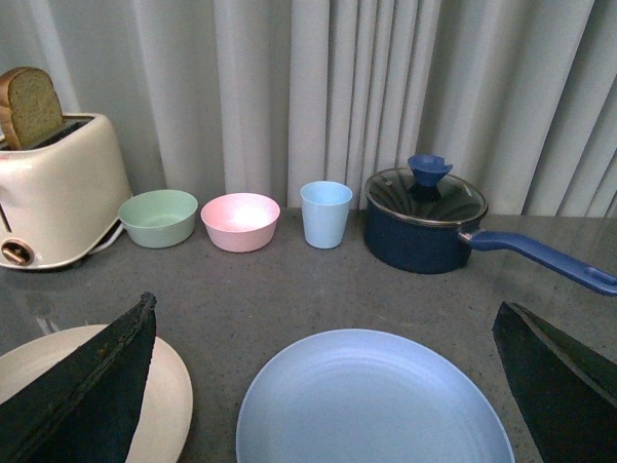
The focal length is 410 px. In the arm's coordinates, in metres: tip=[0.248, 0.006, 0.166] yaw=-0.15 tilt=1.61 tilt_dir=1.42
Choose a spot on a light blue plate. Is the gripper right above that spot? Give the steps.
Light blue plate: at (346, 395)
Where the gripper would land: below the picture
Error right in the picture ≈ 0.040 m
Error up in the picture ≈ 0.186 m
Picture right, in the arm's axes = (cos(yaw), sin(yaw)) = (cos(-0.15), sin(-0.15)) = (0.989, -0.149)
Picture up, in the arm's axes = (-sin(yaw), cos(yaw)) = (0.149, 0.989)
Move = error right · picture right + error up · picture up = 0.040 · (0.989, -0.149) + 0.186 · (0.149, 0.989) = (0.067, 0.178) m
New position = tip + move = (0.248, 0.006) + (0.067, 0.178) = (0.315, 0.184) m
Distance to move = √(0.067² + 0.178²) = 0.190 m
Lined up (within 0.02 m)? 0.190 ≥ 0.02, so no
